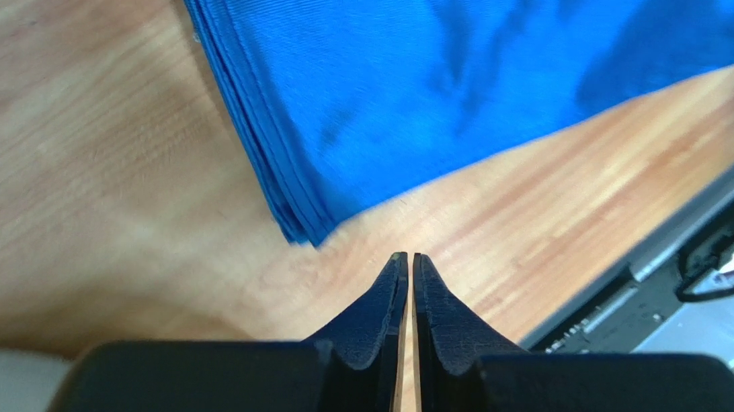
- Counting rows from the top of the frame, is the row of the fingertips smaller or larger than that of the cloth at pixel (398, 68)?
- Larger
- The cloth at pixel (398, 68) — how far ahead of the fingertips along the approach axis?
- Roughly 1.8 inches
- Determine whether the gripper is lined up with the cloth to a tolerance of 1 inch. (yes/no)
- No
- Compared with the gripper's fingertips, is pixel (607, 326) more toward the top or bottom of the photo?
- Bottom
